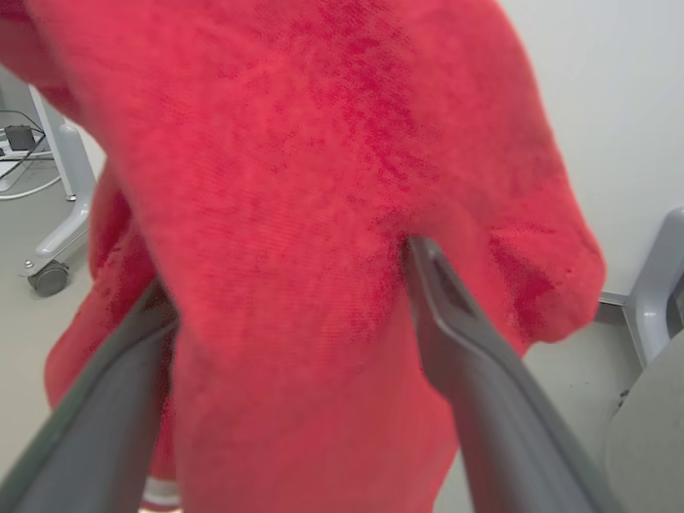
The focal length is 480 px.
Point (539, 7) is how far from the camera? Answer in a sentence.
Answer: The depth of point (539, 7) is 51.5 centimetres.
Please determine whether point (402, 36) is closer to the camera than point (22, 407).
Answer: yes
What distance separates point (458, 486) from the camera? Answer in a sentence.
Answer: The estimated depth of point (458, 486) from the camera is 58.4 centimetres.
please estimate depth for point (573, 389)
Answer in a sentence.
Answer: The image puts point (573, 389) at a depth of 69.9 centimetres.
